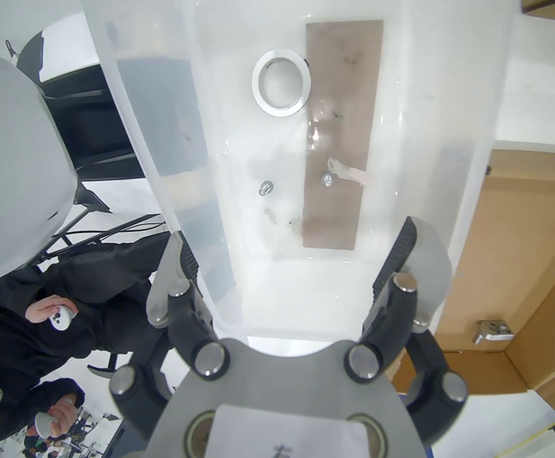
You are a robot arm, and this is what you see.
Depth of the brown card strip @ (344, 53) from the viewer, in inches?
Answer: Roughly 6.5 in from the viewpoint.
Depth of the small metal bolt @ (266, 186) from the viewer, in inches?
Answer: Roughly 8.8 in from the viewpoint.
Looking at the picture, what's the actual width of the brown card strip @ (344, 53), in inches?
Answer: 2.3 in, roughly.
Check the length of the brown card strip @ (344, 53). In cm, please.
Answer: I'd put the brown card strip @ (344, 53) at 21.7 cm.
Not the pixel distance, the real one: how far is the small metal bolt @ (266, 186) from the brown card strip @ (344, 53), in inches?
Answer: Roughly 5.3 in in a straight line.
